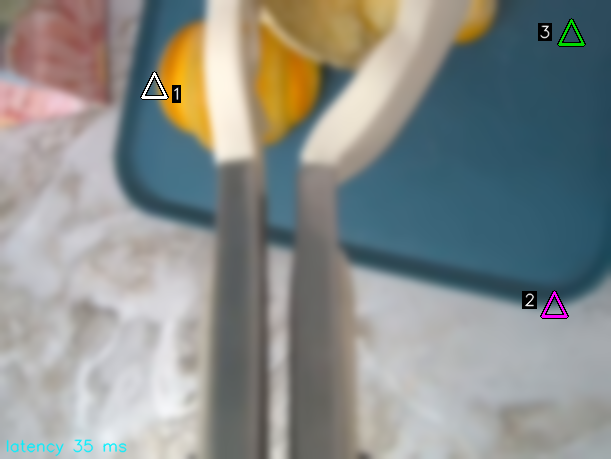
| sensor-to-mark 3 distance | 25.7 centimetres |
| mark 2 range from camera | 25.0 centimetres |
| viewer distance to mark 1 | 31.1 centimetres |
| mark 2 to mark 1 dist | 24.5 centimetres |
